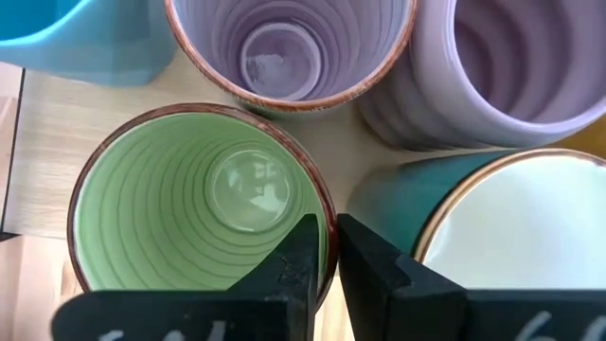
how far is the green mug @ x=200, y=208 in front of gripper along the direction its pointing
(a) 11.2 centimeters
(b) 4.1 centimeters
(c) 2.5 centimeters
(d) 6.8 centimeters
b
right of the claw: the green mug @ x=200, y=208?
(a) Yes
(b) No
b
